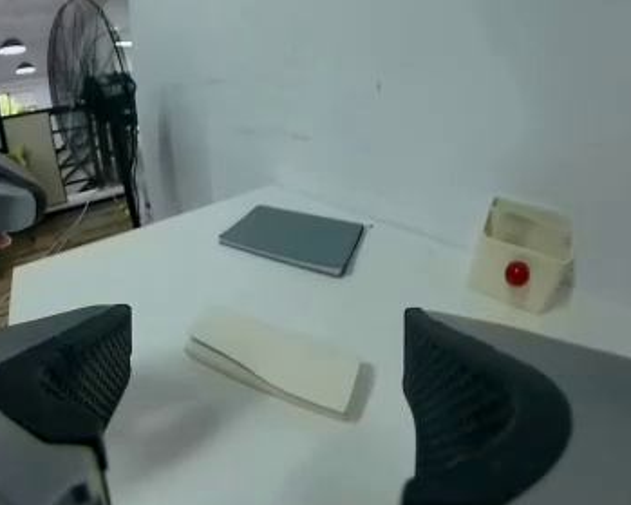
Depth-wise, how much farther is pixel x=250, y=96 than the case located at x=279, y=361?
~36.2cm

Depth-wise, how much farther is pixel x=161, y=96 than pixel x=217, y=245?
~53.1cm

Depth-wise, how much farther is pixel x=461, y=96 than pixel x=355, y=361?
~8.7cm

